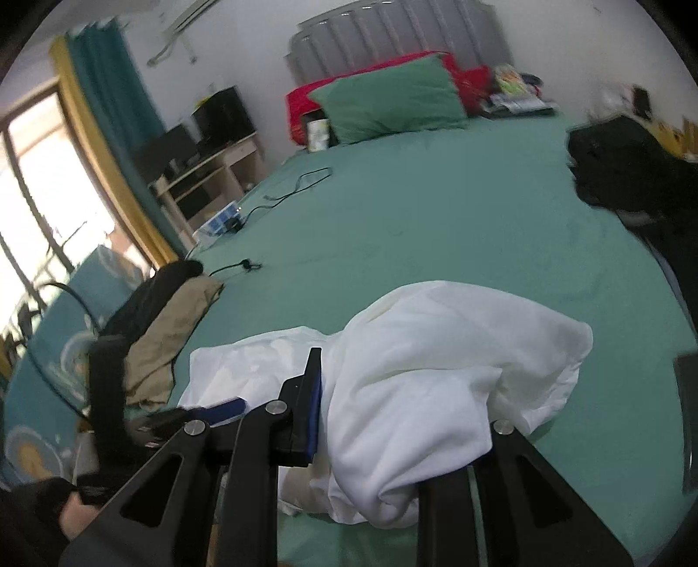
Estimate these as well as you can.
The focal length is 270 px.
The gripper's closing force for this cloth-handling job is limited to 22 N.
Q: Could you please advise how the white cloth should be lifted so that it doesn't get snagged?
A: Grip it gently by a loose fold and raise it slowly, keeping it clear of the gripper's joints.
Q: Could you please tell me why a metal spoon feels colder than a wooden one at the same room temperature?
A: Metal conducts heat away from your hand faster than wood does.
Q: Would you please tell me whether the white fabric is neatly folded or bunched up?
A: Bunched up
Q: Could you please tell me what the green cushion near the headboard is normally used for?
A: It is normally used to support a person's head while they rest or sleep.
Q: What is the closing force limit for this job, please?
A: The closing force is limited to 22 N.
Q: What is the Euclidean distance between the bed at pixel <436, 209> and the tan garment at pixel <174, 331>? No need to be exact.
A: 54 centimeters
